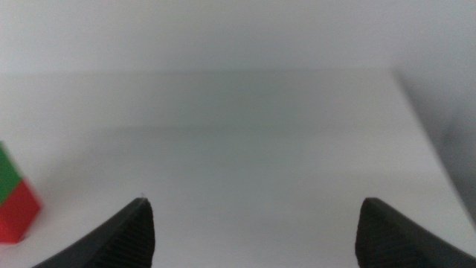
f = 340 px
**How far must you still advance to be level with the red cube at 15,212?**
About 0.201 m along the axis.

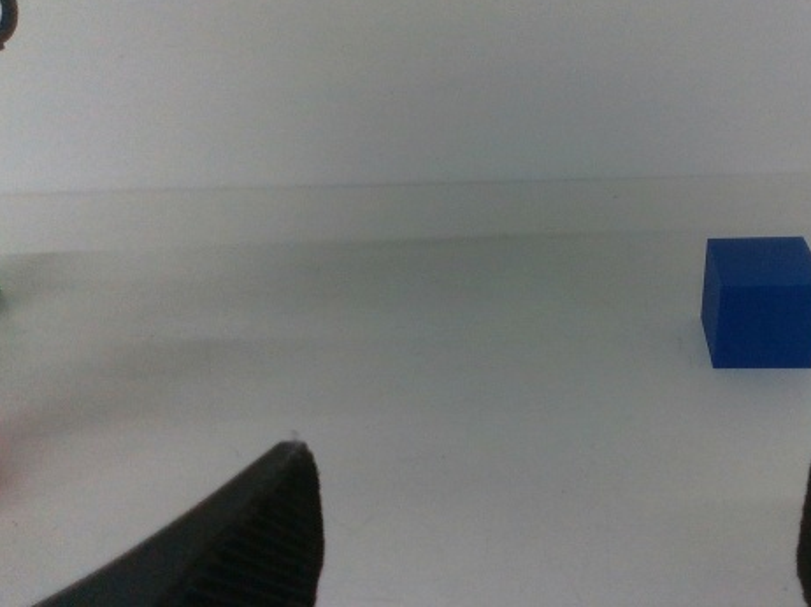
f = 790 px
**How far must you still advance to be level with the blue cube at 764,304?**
About 0.266 m along the axis.

